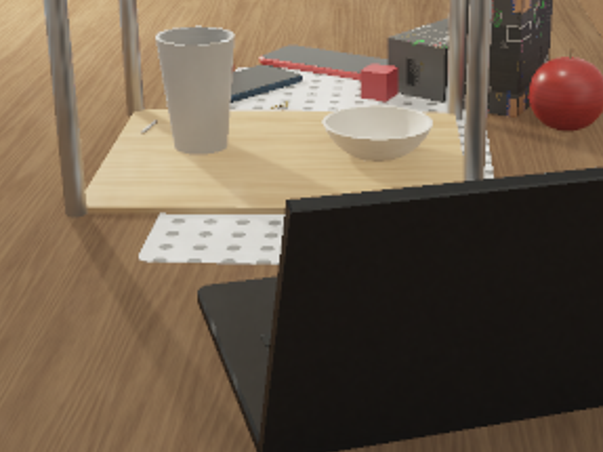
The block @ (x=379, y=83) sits 4.3 feet from the camera.
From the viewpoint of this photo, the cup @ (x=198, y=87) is 3.6 feet away.
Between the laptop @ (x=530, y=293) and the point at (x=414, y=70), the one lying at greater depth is the point at (x=414, y=70).
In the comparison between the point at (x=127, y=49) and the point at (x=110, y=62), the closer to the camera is the point at (x=127, y=49).
